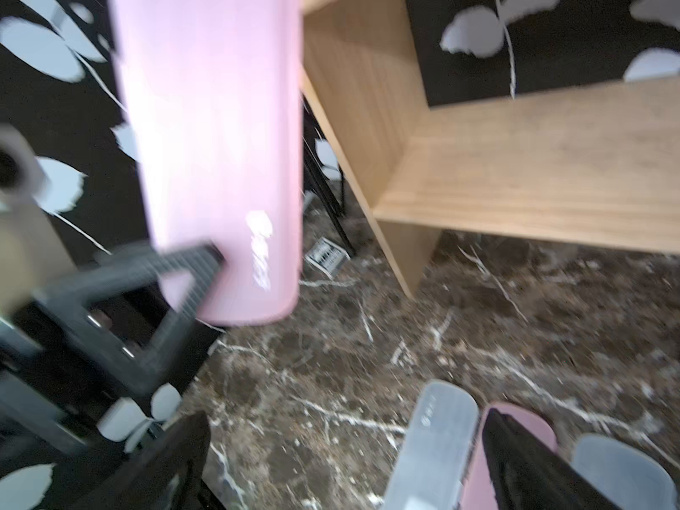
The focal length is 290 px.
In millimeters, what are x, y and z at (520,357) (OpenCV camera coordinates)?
(251, 133, 392)

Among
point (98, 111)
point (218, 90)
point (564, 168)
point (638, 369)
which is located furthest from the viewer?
point (98, 111)

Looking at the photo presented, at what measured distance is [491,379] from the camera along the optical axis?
39.2 centimetres

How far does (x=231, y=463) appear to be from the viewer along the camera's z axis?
19.09 inches

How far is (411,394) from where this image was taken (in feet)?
1.397

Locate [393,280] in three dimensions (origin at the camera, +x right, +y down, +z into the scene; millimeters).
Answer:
(105, 48, 555)

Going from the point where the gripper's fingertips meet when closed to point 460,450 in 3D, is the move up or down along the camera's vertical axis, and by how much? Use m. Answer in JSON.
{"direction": "down", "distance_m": 0.181}

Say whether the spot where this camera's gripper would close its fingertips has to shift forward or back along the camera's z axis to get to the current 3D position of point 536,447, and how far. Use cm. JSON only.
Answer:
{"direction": "back", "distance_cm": 2.1}

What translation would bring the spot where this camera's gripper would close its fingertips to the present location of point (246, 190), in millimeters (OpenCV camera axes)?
(-46, -81, 44)

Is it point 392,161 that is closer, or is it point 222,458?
point 392,161

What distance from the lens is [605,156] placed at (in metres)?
0.270

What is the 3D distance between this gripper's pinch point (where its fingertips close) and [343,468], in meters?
0.392

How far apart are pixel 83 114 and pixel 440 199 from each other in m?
0.573

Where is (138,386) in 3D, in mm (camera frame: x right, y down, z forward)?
(-101, 62, 143)

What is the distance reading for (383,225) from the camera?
39.2 centimetres

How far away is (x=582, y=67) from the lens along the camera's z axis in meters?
0.416

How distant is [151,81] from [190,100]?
0.016 metres

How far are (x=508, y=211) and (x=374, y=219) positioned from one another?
0.500 feet

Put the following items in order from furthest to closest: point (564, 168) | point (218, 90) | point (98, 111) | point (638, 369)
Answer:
point (98, 111), point (638, 369), point (564, 168), point (218, 90)

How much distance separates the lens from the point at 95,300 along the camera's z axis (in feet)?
0.441

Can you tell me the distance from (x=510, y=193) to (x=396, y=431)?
33.1 centimetres

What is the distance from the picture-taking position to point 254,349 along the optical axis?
0.611m

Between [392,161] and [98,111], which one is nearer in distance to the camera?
[392,161]

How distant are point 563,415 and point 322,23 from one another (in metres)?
0.472

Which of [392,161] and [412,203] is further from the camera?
[392,161]

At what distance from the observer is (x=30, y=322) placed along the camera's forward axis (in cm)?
12.2

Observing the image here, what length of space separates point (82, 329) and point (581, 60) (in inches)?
24.19
